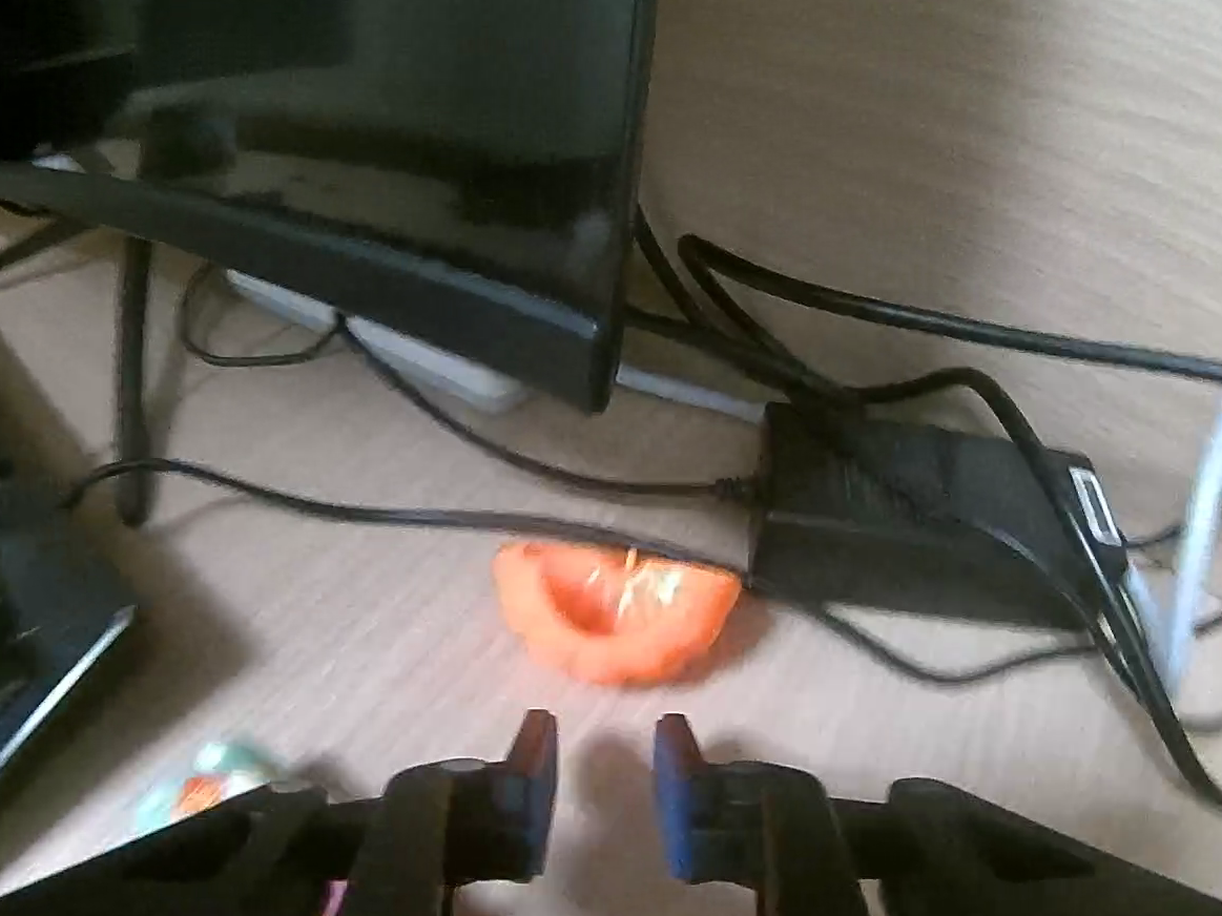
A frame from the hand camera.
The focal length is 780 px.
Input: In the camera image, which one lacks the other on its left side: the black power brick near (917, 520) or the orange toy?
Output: the orange toy
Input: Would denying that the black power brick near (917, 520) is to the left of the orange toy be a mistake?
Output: no
